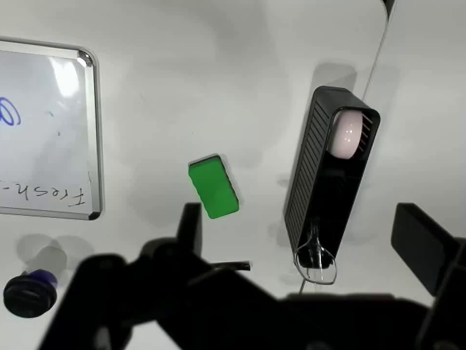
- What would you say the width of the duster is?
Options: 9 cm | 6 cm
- 6 cm
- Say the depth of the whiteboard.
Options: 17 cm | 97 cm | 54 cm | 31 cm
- 54 cm
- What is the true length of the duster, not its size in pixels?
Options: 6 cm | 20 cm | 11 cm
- 11 cm
